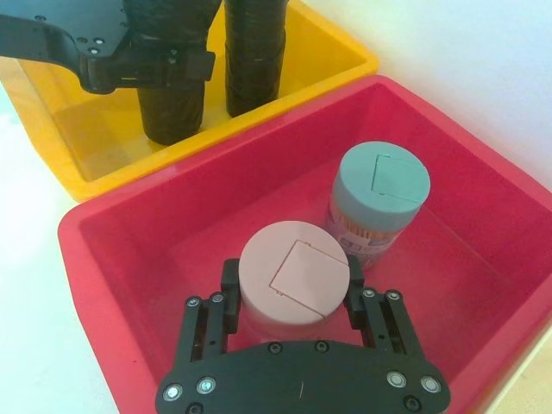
Question: Give me the range from the camera to the surface at (222, 156). [cm]
Answer: About 20.3 cm.

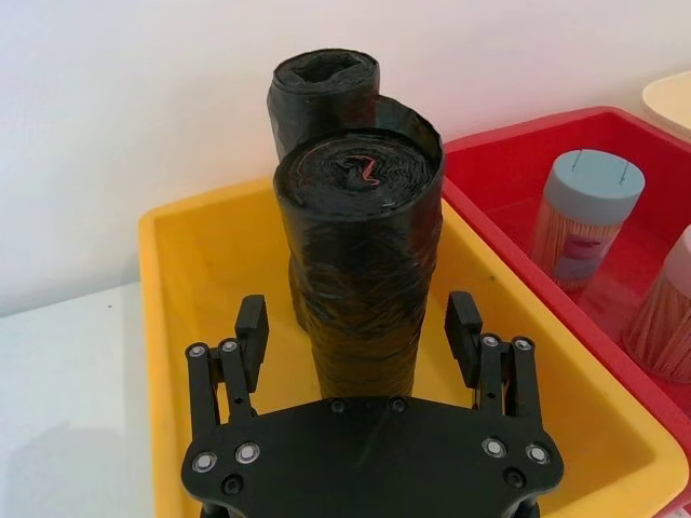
Question: Give me the range from the camera to the surface at (683, 212). [cm]
Answer: About 30.4 cm.

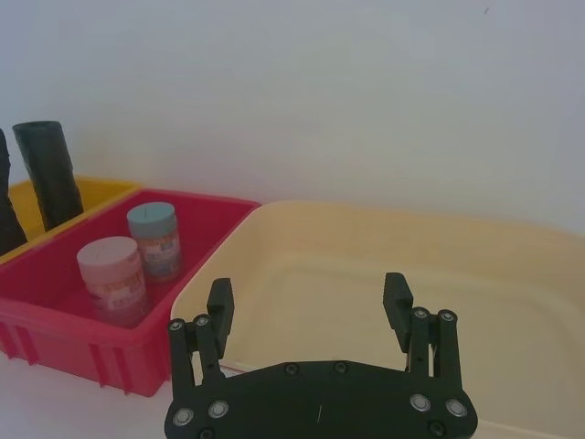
Question: Give me the range from the camera to the surface at (15, 93). [cm]
Answer: About 54.1 cm.

